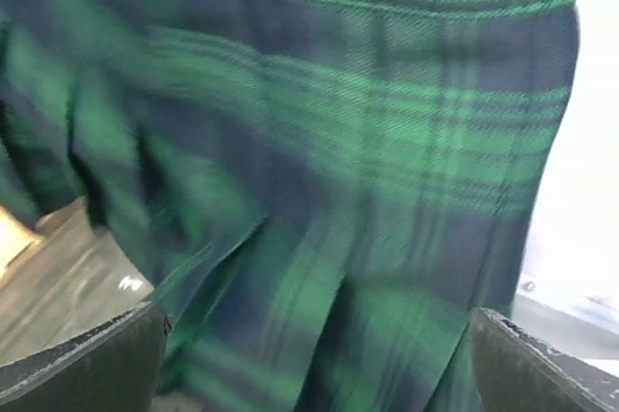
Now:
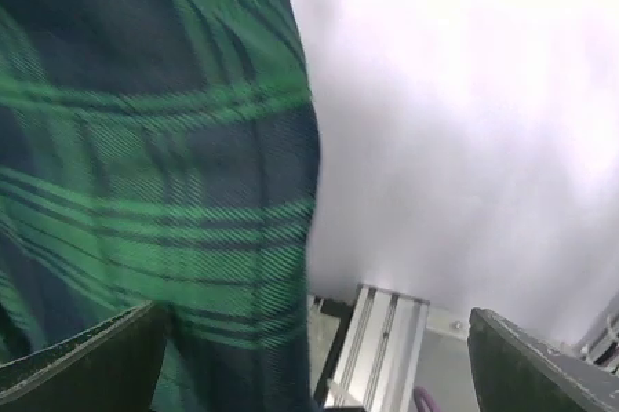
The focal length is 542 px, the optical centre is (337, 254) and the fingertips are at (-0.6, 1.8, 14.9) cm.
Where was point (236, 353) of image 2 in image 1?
[477, 216]
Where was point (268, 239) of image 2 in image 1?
[532, 118]
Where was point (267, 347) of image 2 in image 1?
[509, 211]
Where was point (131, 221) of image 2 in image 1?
[405, 101]
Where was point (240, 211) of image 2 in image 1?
[510, 94]
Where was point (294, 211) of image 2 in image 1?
[559, 96]
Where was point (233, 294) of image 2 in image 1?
[491, 164]
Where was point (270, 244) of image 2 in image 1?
[533, 123]
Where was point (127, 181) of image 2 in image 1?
[408, 67]
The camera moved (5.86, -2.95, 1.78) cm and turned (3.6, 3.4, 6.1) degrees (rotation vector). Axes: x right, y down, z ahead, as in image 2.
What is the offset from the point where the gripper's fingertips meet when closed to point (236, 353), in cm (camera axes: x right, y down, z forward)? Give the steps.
In image 1: (477, 216)
Lens distortion: small
Corrected for the turn = (477, 216) rotated by (-3.6, -3.4, -6.1) degrees = (440, 238)
Disparity in x = 440 - 236 = 204 px
Pixels from centre = 440 - 337 = 103 px
Depth = (focal length × move right - pixels from centre × move ahead) / disparity = (542 × 5.86 - 103 × 1.78) / 204 = (3176.12 - 183.34) / 204 = 2992.78 / 204 = 14.7 cm
Right of the camera = (x - centre x) × depth / focal length = (236 - 337) × 14.7 / 542 = -2.7 cm
Down from the camera = (y - centre y) × depth / focal length = (353 - 254) × 14.7 / 542 = 2.7 cm
From the fingertips = (right, down, depth) - fingertips = (-2.7, 2.7, 14.7) - (-0.6, 1.8, 14.9) = (-2.1, 0.9, -0.2) cm
Between the fingers? maybe
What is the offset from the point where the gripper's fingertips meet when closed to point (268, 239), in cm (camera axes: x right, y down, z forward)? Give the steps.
In image 1: (532, 118)
Lens distortion: small
Corrected for the turn = (532, 118) rotated by (-3.6, -3.4, -6.1) degrees = (481, 138)
Disparity in x = 481 - 268 = 213 px
Pixels from centre = 481 - 337 = 144 px
Depth = (focal length × move right - pixels from centre × move ahead) / disparity = (542 × 5.86 - 144 × 1.78) / 213 = (3176.12 - 256.32) / 213 = 2919.8 / 213 = 13.7 cm
Right of the camera = (x - centre x) × depth / focal length = (268 - 337) × 13.7 / 542 = -1.7 cm
Down from the camera = (y - centre y) × depth / focal length = (239 - 254) × 13.7 / 542 = -0.4 cm
From the fingertips = (right, down, depth) - fingertips = (-1.7, -0.4, 13.7) - (-0.6, 1.8, 14.9) = (-1.1, -2.2, -1.2) cm
Between the fingers? no
